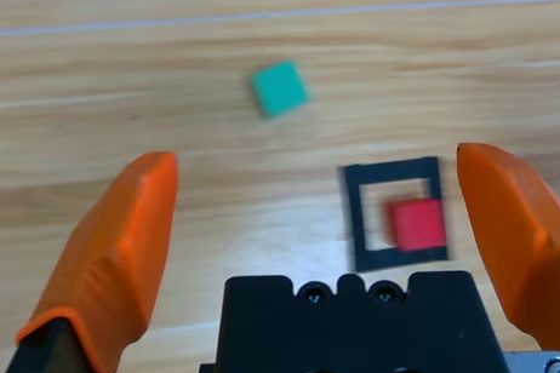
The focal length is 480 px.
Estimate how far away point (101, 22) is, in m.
0.447
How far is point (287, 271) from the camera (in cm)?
44.5
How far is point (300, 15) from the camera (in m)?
0.468
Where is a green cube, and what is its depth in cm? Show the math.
Pixel: (281, 92)
Edges: (270, 66), (288, 110)
Size in the image = √((288 - 270)² + (110 - 66)²) = 48 px
Real size ≈ 4.2 cm
Depth = focal length × real size / size in the image = 480 × 4.2 / 48 = 42.0 cm
